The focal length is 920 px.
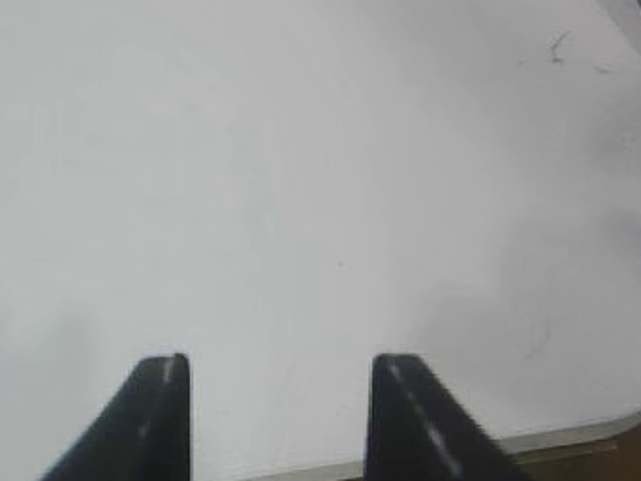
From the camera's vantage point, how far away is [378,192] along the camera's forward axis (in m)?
0.41

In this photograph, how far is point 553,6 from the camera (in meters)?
0.46

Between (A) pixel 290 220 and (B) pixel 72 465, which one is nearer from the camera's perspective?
(B) pixel 72 465

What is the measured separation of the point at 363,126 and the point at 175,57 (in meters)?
0.10

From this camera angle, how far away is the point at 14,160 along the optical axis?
42.5cm

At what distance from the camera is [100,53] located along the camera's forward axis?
0.46 meters

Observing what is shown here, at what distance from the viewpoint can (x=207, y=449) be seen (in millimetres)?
348

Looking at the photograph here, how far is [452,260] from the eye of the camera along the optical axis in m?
0.39

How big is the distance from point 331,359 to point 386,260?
0.05 metres

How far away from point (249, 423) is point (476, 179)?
0.14 m

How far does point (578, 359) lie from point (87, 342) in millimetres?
191

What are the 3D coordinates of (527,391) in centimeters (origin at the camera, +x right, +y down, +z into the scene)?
(7.6, 5.6, 35.5)

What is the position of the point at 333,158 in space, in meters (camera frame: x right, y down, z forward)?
(0.006, -0.037, 0.417)

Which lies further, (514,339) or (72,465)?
(514,339)

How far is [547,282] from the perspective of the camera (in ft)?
1.24

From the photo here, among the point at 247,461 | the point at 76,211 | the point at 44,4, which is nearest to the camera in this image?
the point at 247,461

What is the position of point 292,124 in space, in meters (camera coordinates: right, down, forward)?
(-0.013, -0.054, 0.429)

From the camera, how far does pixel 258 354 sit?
1.205 feet

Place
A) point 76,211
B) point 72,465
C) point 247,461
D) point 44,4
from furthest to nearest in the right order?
1. point 44,4
2. point 76,211
3. point 247,461
4. point 72,465

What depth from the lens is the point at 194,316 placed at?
0.38 meters

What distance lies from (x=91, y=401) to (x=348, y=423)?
0.327ft

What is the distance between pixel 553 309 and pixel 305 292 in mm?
98
